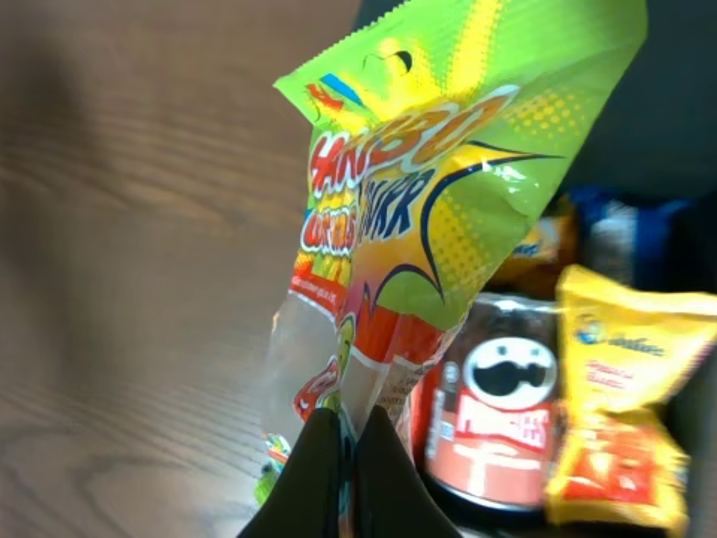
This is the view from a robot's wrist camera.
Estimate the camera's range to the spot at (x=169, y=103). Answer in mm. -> 369 millimetres
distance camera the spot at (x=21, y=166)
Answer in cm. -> 39.9 centimetres
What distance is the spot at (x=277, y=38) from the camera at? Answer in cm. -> 35.2 centimetres
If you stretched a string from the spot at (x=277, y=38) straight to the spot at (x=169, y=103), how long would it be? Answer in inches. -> 3.9 inches
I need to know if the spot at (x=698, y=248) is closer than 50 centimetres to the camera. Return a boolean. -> true
